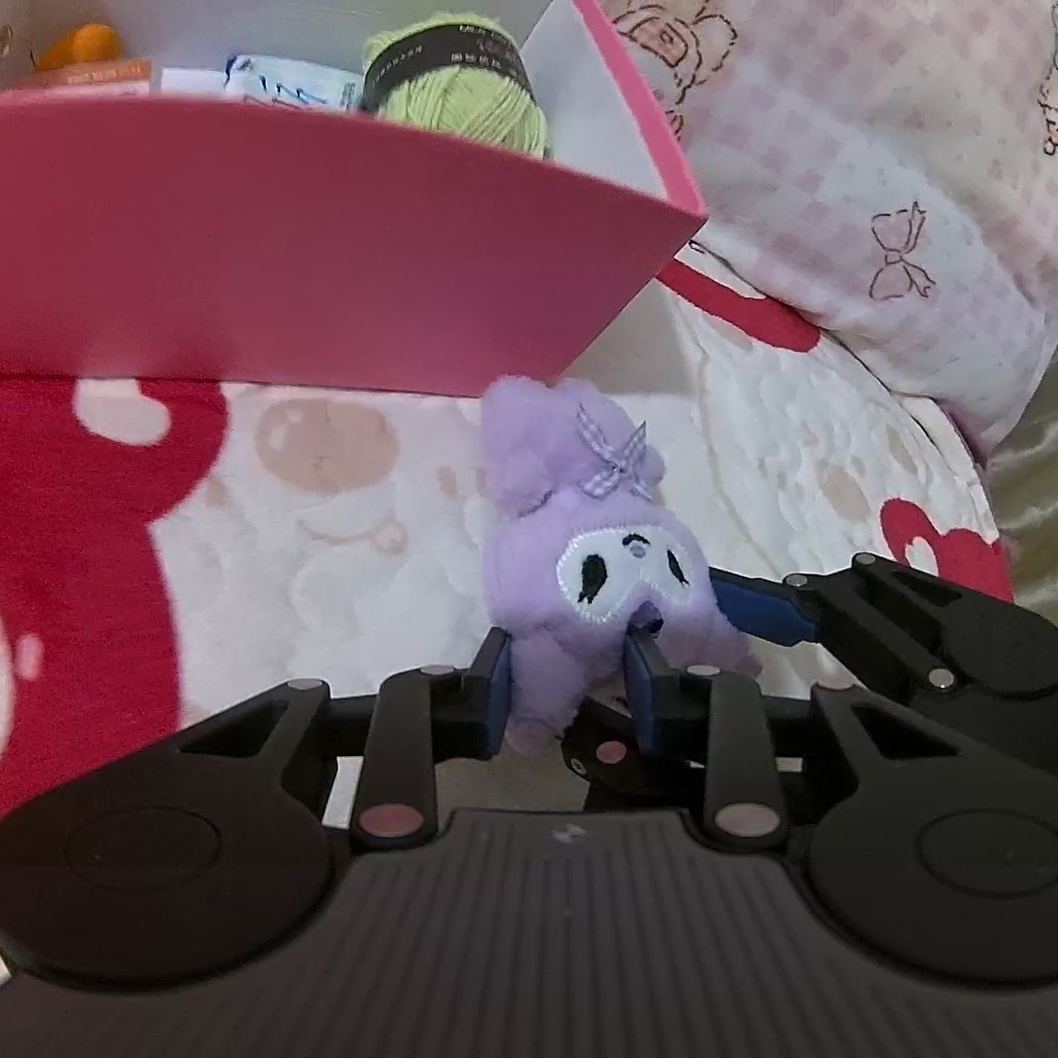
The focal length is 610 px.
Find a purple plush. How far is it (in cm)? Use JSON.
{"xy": [588, 560], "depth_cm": 16.0}
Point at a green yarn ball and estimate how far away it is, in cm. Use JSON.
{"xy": [465, 101], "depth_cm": 19.6}
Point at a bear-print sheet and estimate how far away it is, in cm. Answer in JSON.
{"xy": [126, 560], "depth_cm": 13.9}
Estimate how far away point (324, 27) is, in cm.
21.6
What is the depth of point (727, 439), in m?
0.28
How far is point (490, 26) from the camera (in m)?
0.22
